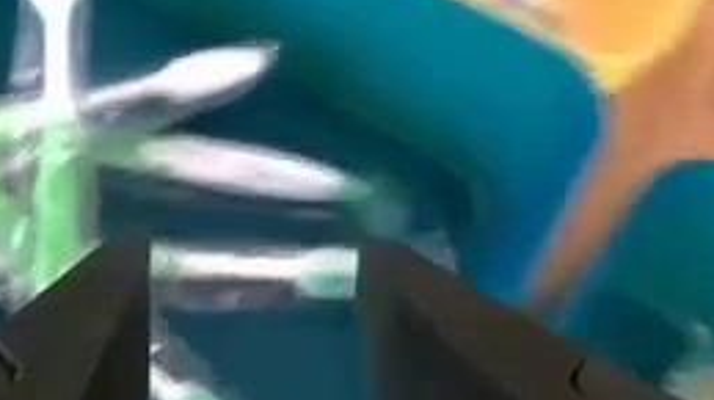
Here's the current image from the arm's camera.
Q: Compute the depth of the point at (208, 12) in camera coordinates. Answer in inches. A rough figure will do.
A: 11 inches or so.
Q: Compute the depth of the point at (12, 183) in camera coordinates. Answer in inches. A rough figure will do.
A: 9 inches or so.
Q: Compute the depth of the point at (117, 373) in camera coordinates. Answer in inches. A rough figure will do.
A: 3 inches or so.
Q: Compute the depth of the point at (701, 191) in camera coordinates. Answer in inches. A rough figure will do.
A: 9 inches or so.
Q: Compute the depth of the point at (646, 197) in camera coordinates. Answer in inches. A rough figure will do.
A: 9 inches or so.
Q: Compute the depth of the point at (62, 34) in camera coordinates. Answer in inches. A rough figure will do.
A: 10 inches or so.
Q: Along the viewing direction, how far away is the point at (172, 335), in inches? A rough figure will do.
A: The point at (172, 335) sits about 10 inches away.
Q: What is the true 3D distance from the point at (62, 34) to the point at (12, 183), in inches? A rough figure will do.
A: Around 2 inches.
